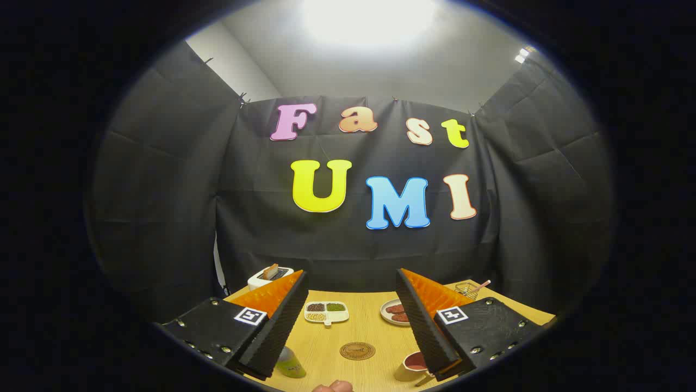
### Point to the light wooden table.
(x=370, y=331)

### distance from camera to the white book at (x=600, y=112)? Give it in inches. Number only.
Not in frame

